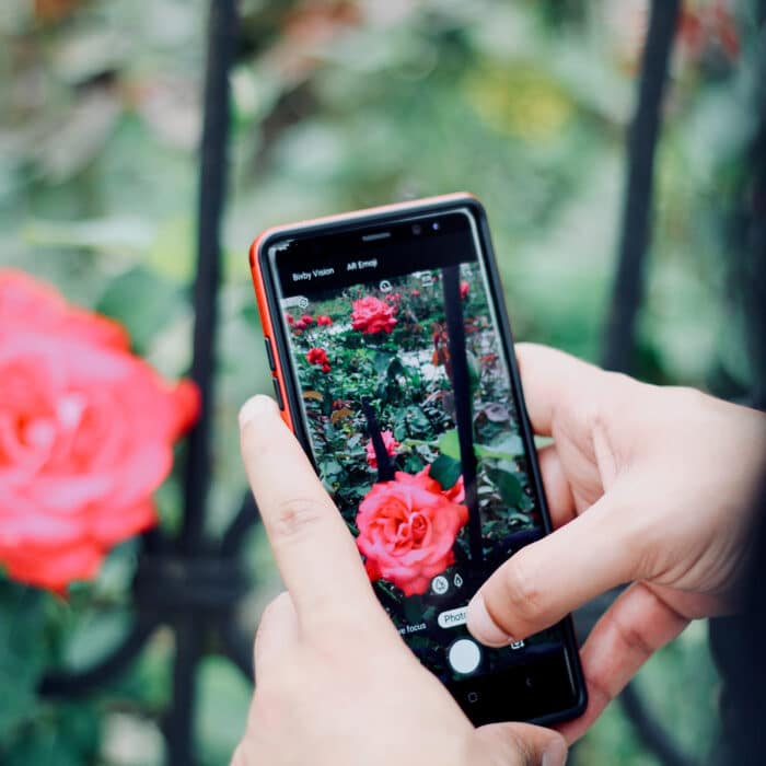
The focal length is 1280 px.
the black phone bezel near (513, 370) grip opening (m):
0.07
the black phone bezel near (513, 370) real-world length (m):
0.16
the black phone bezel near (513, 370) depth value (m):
0.38
